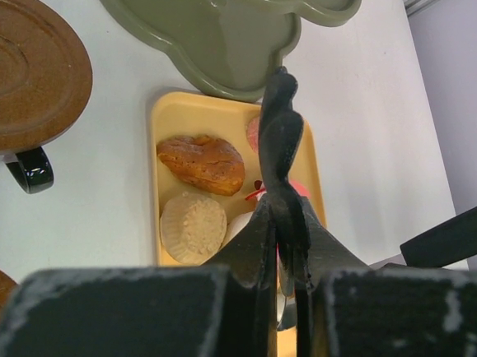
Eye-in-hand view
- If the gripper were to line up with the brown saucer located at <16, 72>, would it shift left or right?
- Left
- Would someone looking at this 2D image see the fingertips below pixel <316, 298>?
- No
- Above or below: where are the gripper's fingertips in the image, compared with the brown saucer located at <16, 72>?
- Below
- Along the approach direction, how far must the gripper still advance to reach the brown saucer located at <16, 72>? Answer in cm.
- 9.6 centimetres
